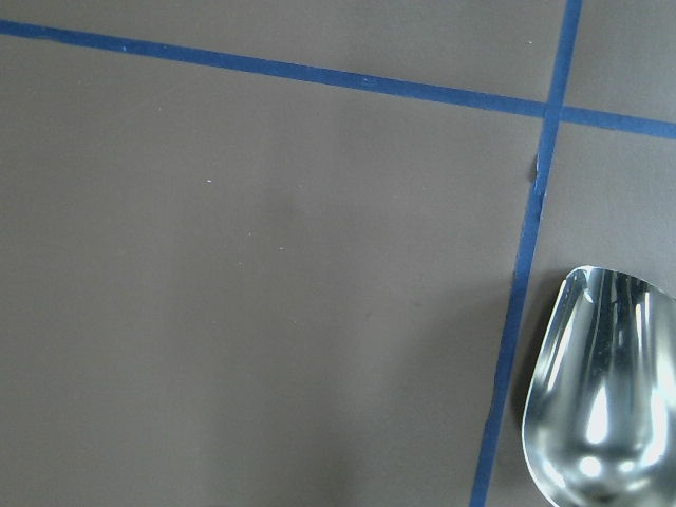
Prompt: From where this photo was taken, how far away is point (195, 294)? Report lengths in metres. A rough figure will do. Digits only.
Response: 0.33

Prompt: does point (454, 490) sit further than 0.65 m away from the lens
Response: No

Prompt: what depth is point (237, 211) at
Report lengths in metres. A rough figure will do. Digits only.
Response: 0.33

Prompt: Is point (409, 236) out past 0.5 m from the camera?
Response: No

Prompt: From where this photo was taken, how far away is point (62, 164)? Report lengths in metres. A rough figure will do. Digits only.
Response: 0.33

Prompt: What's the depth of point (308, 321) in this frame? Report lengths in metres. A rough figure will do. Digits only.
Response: 0.32

